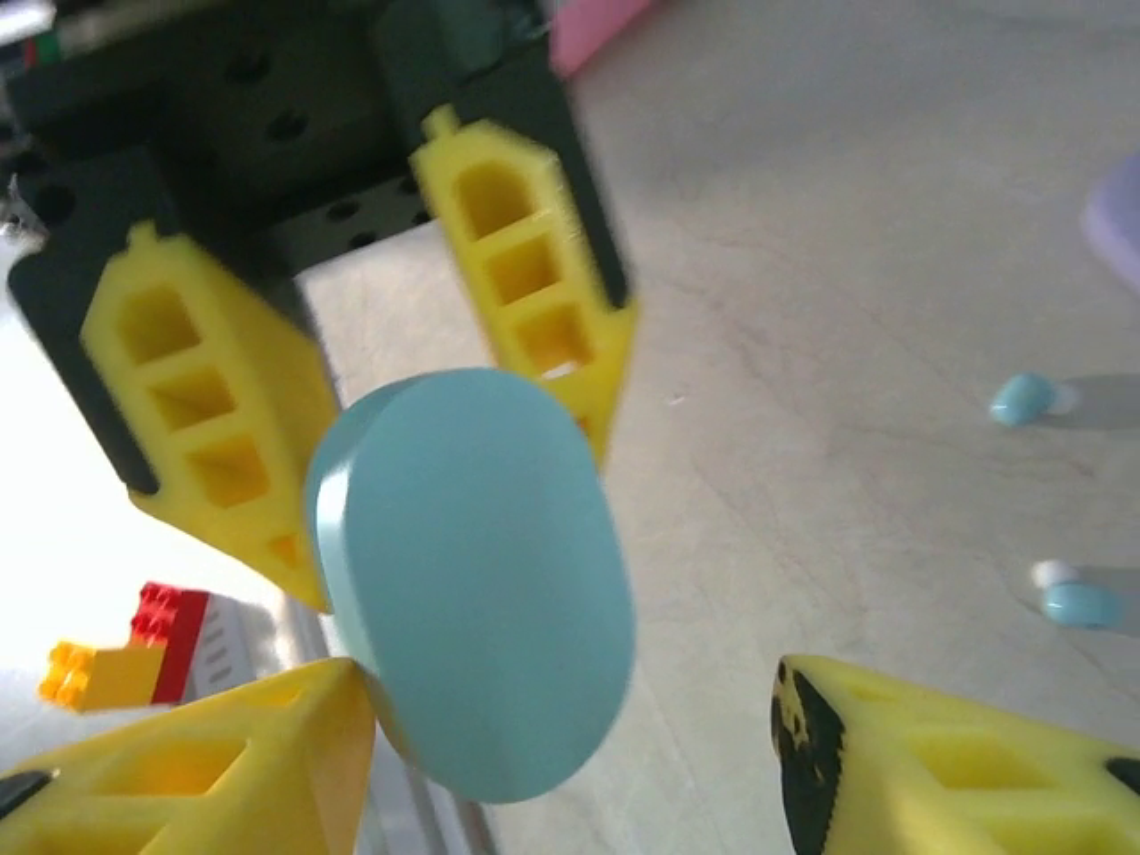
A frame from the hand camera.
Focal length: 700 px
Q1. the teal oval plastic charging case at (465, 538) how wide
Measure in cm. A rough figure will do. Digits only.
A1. 4

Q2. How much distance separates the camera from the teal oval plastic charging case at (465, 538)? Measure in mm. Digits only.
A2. 87

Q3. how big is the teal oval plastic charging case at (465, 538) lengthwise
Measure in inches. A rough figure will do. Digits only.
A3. 2

